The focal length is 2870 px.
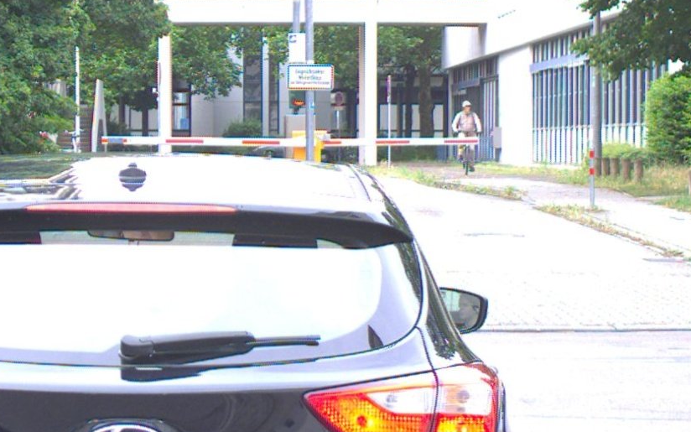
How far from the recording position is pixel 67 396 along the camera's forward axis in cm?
566

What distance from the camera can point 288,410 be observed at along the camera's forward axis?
5.57 meters

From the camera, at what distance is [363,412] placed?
5.66 metres

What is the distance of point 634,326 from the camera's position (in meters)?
23.7

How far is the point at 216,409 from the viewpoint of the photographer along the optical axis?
18.7ft

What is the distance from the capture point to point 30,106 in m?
56.2

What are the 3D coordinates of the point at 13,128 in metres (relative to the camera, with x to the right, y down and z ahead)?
(-7.17, -1.87, 61.92)

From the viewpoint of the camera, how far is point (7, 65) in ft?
183

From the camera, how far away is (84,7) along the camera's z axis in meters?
59.9

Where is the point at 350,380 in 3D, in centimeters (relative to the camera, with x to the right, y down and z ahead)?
(1, 33, 580)

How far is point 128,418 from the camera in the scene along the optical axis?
5.56 m
